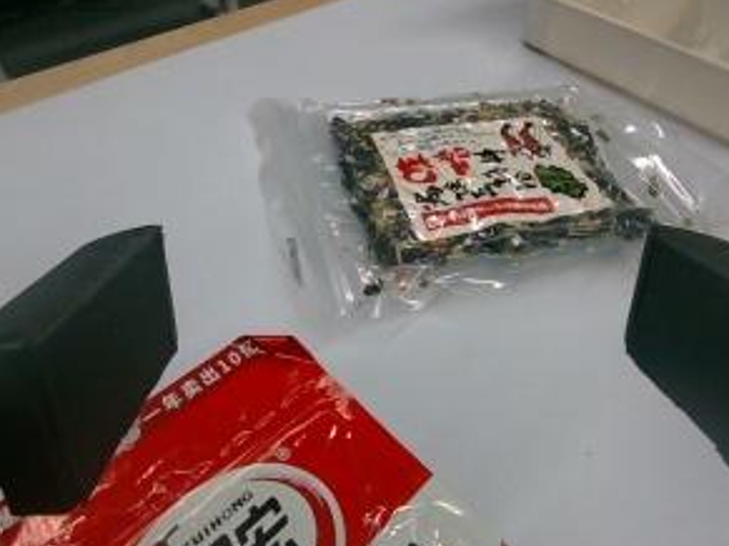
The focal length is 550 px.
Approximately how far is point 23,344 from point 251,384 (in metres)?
0.18

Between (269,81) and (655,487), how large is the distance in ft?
1.17

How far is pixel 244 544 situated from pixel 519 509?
0.11 metres

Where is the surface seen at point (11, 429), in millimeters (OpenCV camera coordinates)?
(-42, 18, 64)

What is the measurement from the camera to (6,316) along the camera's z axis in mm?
67

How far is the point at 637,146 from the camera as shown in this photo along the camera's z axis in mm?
353

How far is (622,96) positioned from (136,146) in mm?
362

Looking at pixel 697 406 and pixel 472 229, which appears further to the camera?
pixel 472 229

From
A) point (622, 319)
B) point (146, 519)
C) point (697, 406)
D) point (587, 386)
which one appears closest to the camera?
point (697, 406)

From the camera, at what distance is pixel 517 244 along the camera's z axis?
0.29 meters

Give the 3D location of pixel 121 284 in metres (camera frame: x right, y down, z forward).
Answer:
(-0.035, 0.002, 0.079)

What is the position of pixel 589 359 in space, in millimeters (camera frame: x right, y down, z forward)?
(110, 42, 264)

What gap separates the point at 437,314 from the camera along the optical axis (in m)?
0.28

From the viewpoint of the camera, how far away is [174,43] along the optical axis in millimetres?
459

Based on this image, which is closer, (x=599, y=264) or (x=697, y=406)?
(x=697, y=406)

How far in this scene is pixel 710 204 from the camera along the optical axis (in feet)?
1.06

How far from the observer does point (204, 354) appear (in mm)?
253

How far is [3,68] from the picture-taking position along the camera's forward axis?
161.2 cm

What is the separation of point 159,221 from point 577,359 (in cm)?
23.6

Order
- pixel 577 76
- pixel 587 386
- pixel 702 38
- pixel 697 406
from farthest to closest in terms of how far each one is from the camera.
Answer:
1. pixel 702 38
2. pixel 577 76
3. pixel 587 386
4. pixel 697 406

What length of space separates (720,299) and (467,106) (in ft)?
1.09

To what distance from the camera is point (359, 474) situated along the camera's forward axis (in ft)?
0.71

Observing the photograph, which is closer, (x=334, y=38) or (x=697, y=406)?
(x=697, y=406)
